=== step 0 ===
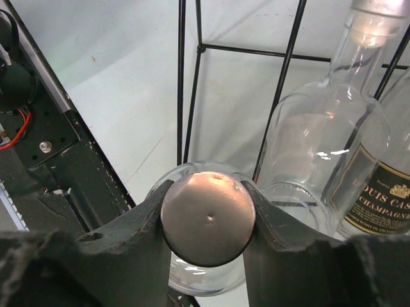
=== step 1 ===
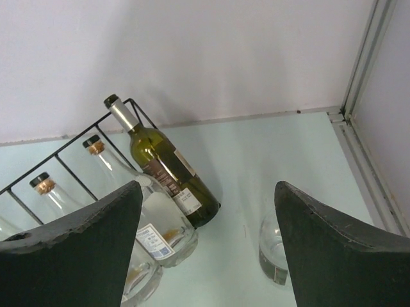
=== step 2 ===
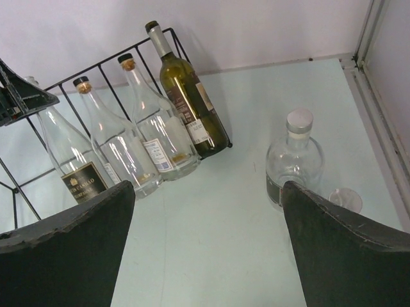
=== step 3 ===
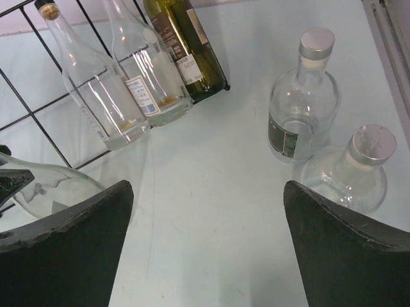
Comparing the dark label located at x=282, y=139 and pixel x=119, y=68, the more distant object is pixel x=119, y=68.
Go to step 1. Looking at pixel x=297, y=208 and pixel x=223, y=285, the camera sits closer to pixel x=297, y=208.
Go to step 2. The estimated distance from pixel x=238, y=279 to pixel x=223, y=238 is 7.7 centimetres.
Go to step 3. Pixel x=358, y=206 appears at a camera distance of 29.1 centimetres.
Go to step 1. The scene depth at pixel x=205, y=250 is 53.0 centimetres.
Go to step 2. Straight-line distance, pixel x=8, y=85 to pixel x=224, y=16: 48.6 centimetres.
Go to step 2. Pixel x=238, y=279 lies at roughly 47.8 centimetres from the camera.
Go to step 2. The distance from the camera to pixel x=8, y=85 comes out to 43.5 centimetres.
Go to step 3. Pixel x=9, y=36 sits 76.0 centimetres from the camera.
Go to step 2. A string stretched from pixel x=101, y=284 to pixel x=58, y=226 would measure 3.5 centimetres.
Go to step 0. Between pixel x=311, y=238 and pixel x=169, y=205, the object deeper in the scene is pixel x=169, y=205.
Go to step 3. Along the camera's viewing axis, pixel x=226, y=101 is 54.3 centimetres out.
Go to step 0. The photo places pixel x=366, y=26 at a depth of 16.5 centimetres.
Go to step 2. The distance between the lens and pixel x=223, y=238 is 52.3 centimetres.
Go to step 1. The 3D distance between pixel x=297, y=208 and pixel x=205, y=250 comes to 45.4 centimetres.
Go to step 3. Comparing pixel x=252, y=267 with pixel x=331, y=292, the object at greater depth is pixel x=252, y=267.
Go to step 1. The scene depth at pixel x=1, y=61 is 63.7 centimetres.
